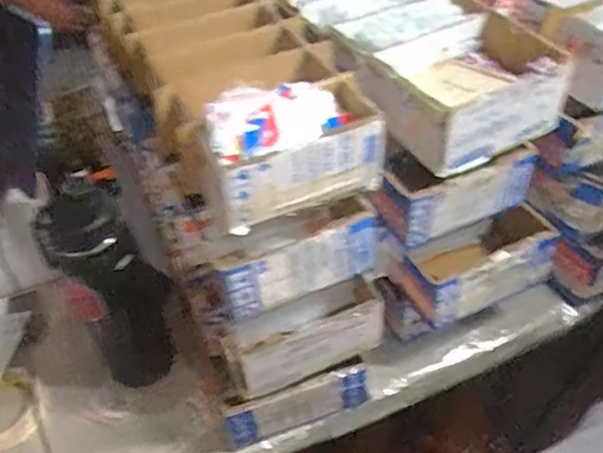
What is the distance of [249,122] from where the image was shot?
52.8cm

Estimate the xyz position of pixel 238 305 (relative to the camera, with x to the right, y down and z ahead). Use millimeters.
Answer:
(-57, 71, 541)

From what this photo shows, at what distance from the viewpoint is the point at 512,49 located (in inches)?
25.24

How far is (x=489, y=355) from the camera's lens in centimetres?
72.8

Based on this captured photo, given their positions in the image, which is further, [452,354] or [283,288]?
[452,354]

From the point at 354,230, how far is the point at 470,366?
0.931 ft

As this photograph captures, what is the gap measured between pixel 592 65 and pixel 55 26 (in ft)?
3.517

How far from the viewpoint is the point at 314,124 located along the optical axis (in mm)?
568

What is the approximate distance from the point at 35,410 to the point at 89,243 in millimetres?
263

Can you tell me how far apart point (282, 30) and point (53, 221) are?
1.053 feet

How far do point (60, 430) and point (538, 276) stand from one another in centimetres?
56.0

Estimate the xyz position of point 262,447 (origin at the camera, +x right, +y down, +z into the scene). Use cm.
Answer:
(-4.2, 23.9, 64.7)

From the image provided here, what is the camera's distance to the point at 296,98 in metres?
0.558

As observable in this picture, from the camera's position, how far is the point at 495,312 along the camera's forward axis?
736 mm

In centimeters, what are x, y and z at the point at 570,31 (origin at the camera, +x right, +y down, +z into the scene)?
(28.1, -20.3, 62.4)

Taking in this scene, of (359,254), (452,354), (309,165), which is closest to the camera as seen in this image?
(309,165)

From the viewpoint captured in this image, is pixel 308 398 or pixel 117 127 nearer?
pixel 308 398

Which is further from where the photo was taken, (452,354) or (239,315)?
(452,354)

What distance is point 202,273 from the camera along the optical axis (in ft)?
2.048

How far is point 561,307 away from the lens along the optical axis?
2.421 feet

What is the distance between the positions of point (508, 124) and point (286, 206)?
0.236 meters

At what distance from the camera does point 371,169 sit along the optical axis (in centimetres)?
54.2

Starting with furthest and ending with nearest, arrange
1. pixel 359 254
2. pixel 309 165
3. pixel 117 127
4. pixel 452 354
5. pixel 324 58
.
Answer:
pixel 117 127 → pixel 452 354 → pixel 324 58 → pixel 359 254 → pixel 309 165
